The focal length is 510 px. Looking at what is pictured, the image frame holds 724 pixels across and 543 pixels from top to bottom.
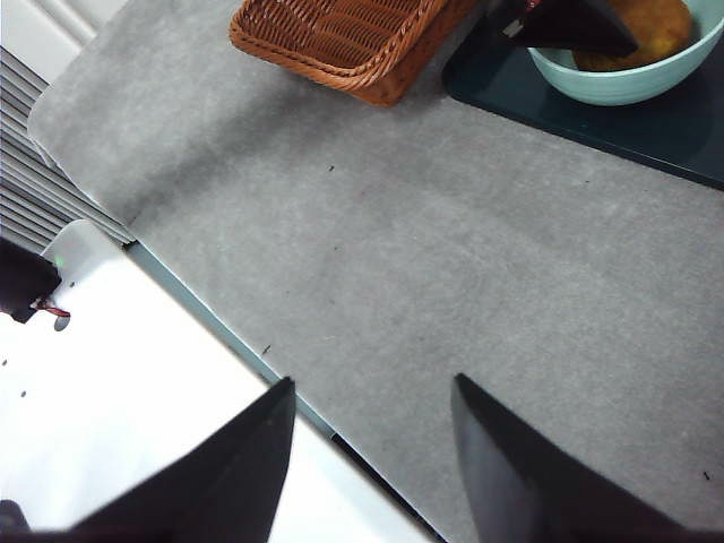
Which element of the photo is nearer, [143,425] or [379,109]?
[143,425]

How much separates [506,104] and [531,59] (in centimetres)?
4.4

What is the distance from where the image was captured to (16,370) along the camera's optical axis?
0.47 meters

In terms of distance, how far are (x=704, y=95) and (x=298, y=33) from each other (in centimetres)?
34.7

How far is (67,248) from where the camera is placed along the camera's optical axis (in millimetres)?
516

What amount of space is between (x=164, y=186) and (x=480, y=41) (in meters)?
0.32

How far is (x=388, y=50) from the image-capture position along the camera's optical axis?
1.207ft

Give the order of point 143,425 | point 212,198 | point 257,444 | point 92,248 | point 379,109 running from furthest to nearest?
point 92,248
point 212,198
point 379,109
point 143,425
point 257,444

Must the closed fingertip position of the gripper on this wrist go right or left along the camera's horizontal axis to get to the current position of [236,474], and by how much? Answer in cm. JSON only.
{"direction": "left", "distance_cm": 2.3}

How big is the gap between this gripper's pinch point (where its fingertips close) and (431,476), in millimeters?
197

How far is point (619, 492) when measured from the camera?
74 mm

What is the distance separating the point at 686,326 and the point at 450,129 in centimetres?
21.1

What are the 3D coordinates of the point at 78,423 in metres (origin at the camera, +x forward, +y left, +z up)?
(0.415, 0.237, -0.124)

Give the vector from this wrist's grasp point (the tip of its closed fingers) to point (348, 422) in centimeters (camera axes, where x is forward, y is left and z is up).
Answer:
(20.5, 1.5, -6.8)

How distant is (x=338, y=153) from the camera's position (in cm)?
42.9

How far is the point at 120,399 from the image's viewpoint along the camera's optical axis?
1.339 ft

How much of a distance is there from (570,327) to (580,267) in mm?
39

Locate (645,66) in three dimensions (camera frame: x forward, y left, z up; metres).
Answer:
(0.308, -0.165, 0.123)

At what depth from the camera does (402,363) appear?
0.33 m

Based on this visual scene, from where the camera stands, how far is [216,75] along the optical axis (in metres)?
0.54

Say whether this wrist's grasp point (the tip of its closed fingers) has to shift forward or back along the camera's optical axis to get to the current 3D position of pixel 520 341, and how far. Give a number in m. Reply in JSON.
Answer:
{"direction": "forward", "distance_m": 0.184}

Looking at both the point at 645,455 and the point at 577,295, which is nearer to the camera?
the point at 645,455

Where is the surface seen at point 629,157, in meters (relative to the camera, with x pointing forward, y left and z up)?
(0.327, -0.164, 0.072)

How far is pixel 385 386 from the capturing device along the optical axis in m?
0.33

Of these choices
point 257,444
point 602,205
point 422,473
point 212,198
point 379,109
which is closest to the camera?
point 257,444

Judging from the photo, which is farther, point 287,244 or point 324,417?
point 287,244

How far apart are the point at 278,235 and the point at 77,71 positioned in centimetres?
46.1
